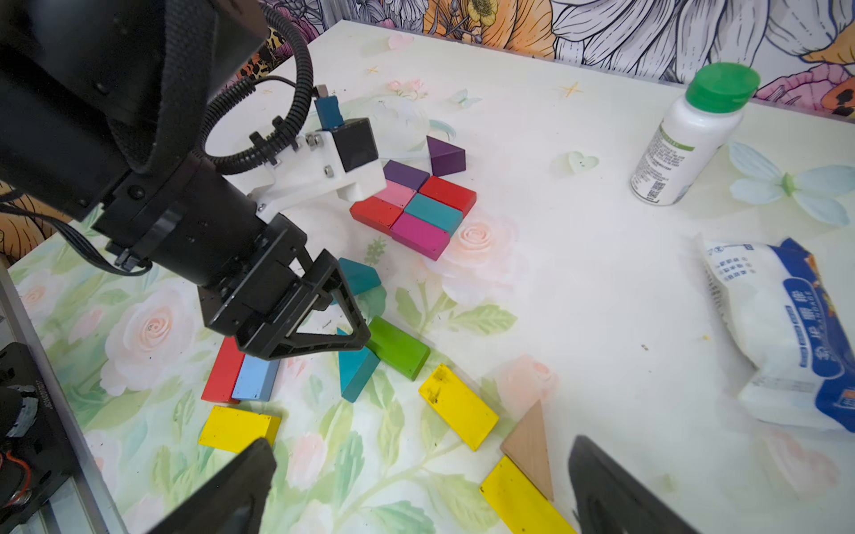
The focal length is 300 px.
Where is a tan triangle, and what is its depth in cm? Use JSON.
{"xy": [533, 443], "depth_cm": 20.2}
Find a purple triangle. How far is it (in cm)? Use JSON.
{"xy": [444, 154], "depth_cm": 35.1}
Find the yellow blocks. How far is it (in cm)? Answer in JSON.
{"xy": [457, 406], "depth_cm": 23.2}
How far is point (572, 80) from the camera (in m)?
0.419
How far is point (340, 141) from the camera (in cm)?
18.9
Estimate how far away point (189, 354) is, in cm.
30.4
